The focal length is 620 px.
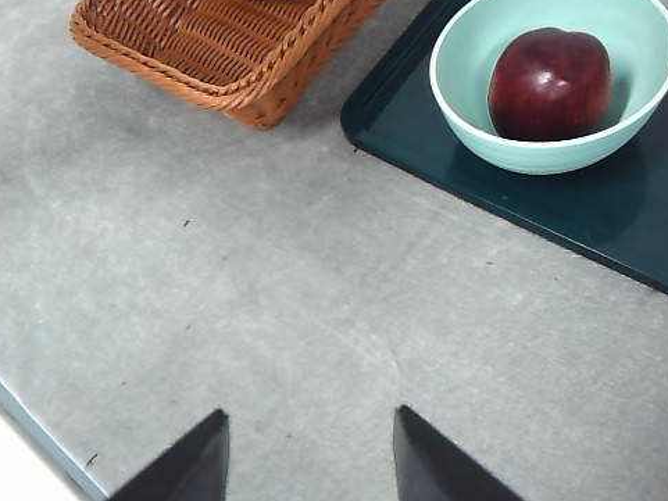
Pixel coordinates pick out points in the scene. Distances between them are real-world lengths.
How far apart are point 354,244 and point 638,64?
0.584ft

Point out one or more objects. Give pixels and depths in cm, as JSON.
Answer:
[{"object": "plum", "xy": [549, 81], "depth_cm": 32.6}]

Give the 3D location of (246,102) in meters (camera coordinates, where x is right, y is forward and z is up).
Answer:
(-0.052, 0.373, 0.088)

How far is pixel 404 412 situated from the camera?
116 millimetres

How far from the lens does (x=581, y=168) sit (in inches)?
14.19

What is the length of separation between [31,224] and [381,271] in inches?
10.48

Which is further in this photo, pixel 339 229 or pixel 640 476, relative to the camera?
pixel 339 229

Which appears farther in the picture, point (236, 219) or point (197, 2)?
point (197, 2)

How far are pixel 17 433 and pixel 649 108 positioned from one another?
38.7 centimetres

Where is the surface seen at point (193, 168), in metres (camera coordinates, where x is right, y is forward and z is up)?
(-0.098, 0.438, 0.057)

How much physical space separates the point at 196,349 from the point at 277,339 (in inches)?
1.99

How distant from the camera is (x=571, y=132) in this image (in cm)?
33.9

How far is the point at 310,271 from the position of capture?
37.2cm

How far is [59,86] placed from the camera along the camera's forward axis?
521 mm

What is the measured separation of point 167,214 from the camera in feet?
1.389

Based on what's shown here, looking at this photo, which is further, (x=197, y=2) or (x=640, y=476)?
(x=197, y=2)

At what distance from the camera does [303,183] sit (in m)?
0.407

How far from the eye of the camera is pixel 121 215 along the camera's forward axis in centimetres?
43.3
